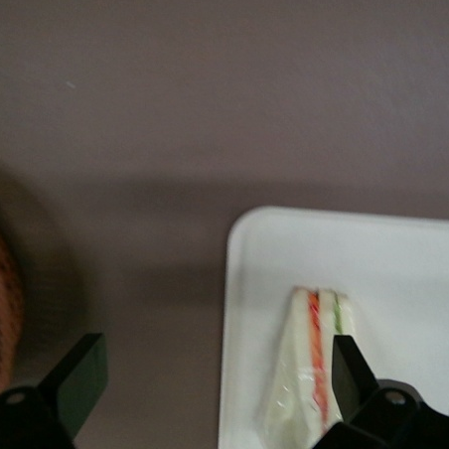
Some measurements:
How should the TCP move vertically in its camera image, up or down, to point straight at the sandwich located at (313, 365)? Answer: Down
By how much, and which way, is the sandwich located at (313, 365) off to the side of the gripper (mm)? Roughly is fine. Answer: Right by 63 mm
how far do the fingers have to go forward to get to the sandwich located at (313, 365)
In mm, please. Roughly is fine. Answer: Around 131 mm
